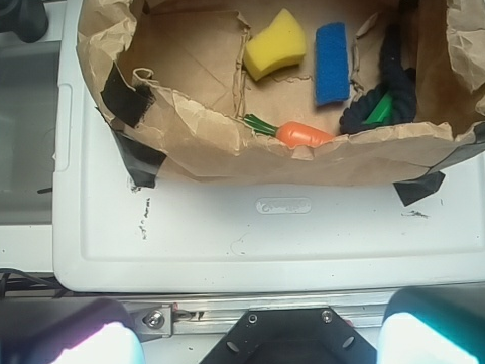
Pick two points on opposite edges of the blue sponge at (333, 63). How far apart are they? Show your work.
Physical size ≈ 2.7 cm
Opposite edges: (316, 64), (347, 63)
Size in the image = √((347 - 316)² + (64 - 63)²) = 31 px
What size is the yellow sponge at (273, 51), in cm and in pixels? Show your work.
Physical size ≈ 5.8 cm
Opposite edges: (250, 74), (300, 27)
Size in the image = √((300 - 250)² + (74 - 27)²) = 69 px
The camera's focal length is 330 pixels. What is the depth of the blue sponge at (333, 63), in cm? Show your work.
Depth = focal length × physical size / size in the image = 330 × 2.7 / 31 = 28.7 cm
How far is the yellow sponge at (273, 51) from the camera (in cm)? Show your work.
Depth = focal length × physical size / size in the image = 330 × 5.8 / 69 = 27.7 cm
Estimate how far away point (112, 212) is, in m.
0.294
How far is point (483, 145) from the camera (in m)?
0.166
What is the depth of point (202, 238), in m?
0.290
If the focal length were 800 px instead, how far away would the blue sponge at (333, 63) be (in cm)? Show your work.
Depth = focal length × physical size / size in the image = 800 × 2.7 / 31 = 69.7 cm
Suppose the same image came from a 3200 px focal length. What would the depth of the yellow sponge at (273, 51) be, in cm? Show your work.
Depth = focal length × physical size / size in the image = 3200 × 5.8 / 69 = 269.0 cm
